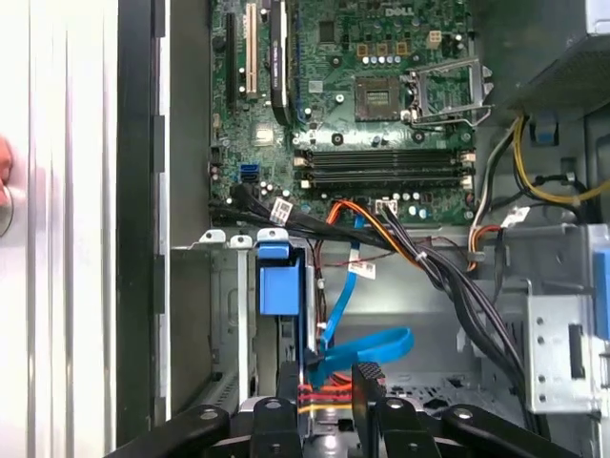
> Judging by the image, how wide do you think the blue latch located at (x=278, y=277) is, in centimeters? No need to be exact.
About 2 centimeters, judging by the image.
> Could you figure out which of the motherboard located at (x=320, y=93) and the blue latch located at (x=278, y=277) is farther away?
The motherboard is deeper.
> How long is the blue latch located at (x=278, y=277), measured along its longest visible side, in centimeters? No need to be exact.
close to 4 centimeters
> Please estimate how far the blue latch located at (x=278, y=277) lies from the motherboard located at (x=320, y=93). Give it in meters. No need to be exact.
I'd say 0.22 meters.
